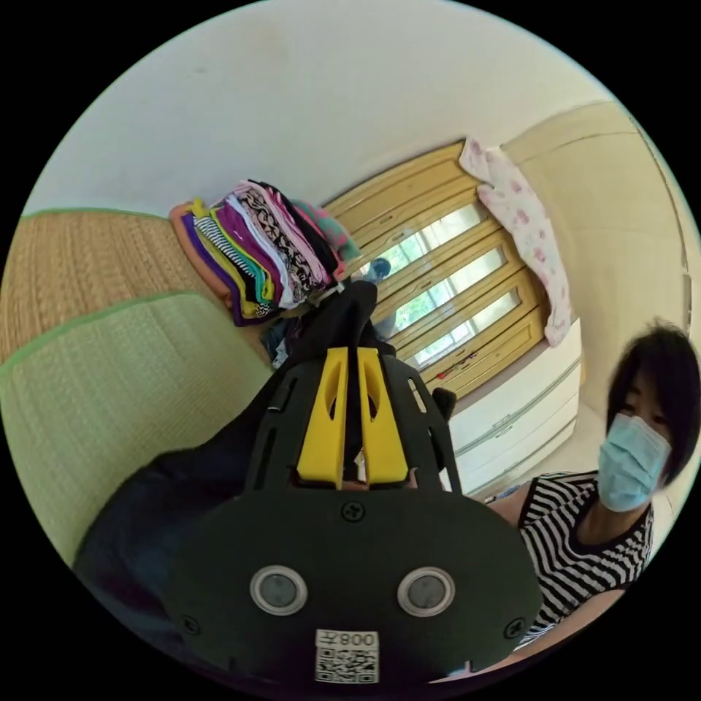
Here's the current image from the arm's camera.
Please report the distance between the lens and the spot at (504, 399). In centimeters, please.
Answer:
191.1
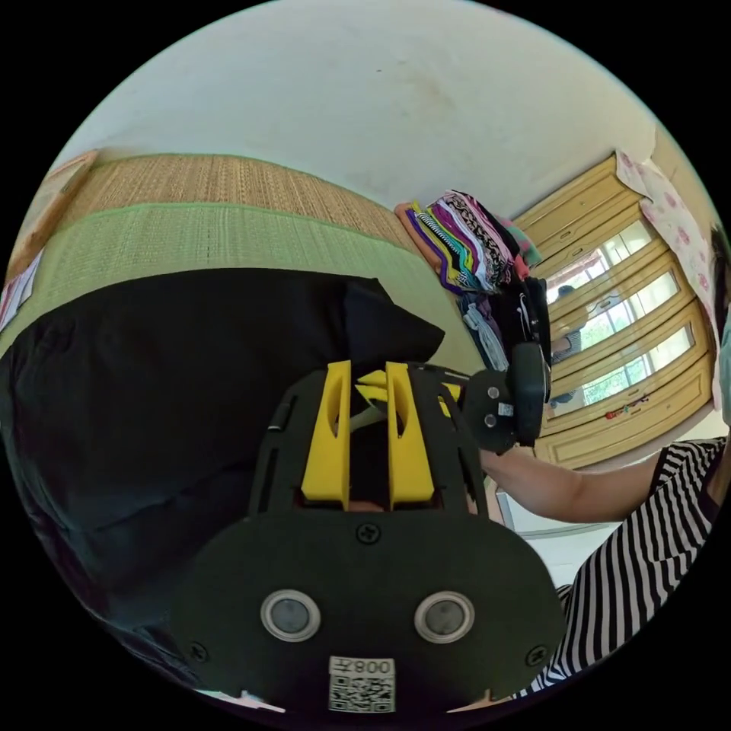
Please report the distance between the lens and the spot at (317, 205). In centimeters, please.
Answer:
50.4
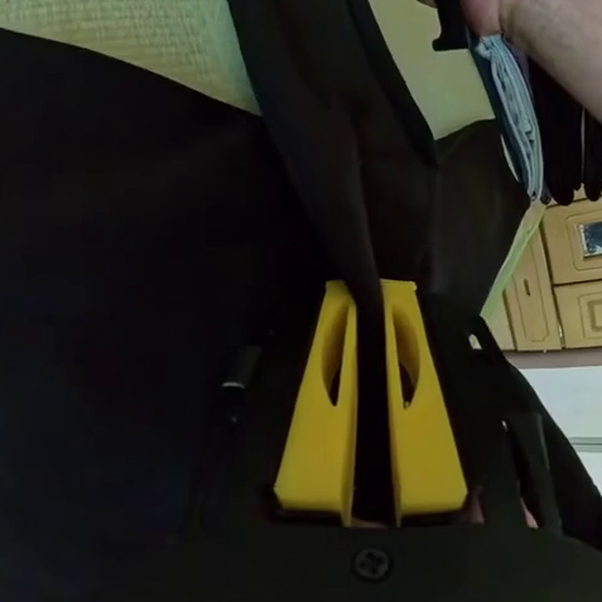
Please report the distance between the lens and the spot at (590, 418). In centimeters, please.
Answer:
162.3
